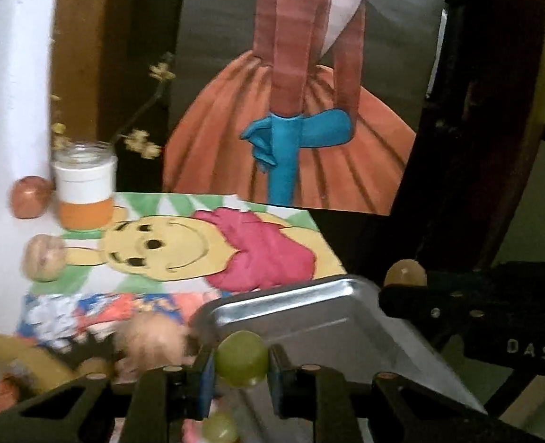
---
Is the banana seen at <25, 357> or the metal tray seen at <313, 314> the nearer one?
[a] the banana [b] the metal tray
[a] the banana
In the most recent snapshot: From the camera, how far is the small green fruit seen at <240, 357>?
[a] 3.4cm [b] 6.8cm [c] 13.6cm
[c] 13.6cm
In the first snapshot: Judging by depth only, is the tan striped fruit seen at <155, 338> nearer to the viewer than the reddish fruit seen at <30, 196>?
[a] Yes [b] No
[a] Yes
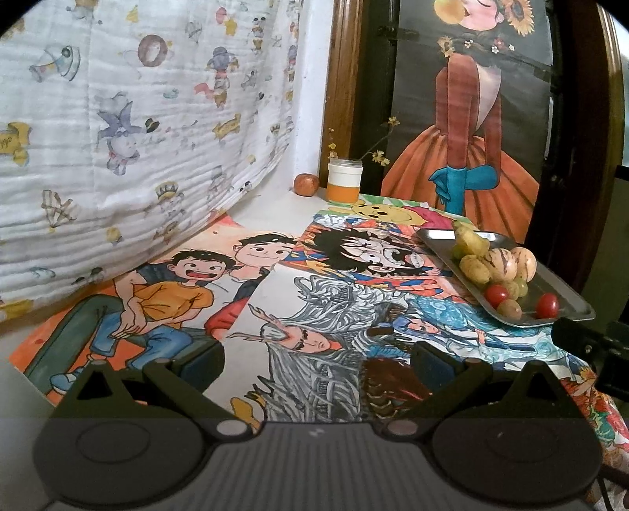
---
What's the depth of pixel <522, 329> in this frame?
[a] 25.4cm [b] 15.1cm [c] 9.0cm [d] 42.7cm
[a] 25.4cm
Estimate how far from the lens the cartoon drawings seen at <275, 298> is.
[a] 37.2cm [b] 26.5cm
[b] 26.5cm
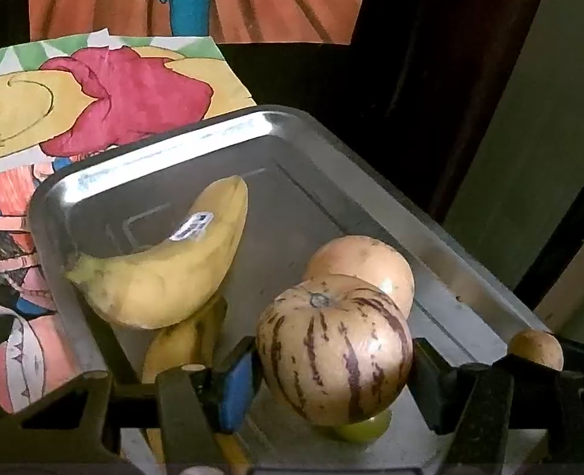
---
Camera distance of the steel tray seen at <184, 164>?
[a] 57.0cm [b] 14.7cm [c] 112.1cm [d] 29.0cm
[d] 29.0cm
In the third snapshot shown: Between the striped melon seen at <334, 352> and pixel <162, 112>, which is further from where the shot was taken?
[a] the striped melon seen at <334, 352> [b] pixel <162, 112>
[b] pixel <162, 112>
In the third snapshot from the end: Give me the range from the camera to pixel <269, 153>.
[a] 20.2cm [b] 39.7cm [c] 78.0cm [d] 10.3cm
[c] 78.0cm
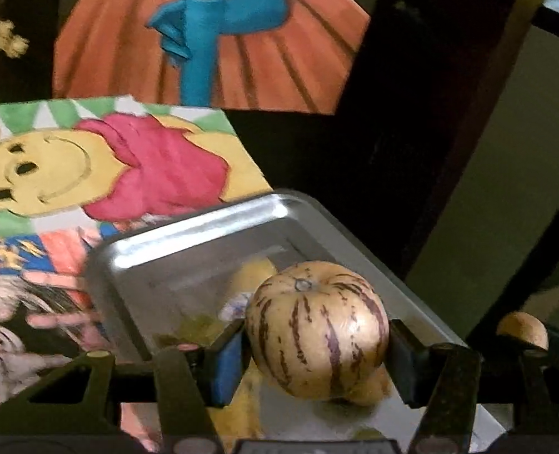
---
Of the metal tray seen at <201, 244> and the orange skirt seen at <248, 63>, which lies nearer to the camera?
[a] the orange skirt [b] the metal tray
[b] the metal tray
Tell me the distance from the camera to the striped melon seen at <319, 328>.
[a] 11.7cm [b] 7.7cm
[a] 11.7cm
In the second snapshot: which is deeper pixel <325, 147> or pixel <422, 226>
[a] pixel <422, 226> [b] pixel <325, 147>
[b] pixel <325, 147>
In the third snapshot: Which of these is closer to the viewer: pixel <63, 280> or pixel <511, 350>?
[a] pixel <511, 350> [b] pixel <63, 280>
[a] pixel <511, 350>
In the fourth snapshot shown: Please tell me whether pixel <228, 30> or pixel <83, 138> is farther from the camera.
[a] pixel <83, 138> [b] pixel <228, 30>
[b] pixel <228, 30>
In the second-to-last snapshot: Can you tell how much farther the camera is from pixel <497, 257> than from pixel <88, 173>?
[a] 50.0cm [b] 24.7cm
[a] 50.0cm
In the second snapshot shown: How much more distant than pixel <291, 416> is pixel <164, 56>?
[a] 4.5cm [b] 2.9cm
[a] 4.5cm
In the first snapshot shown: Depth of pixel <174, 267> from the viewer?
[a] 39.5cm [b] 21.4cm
[a] 39.5cm
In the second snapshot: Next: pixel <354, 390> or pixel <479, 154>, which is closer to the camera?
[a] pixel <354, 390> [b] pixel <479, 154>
[a] pixel <354, 390>
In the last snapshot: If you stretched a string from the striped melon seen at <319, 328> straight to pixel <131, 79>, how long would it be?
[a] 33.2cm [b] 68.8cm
[b] 68.8cm
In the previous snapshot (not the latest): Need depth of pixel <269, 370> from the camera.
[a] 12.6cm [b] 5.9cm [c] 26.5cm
[a] 12.6cm
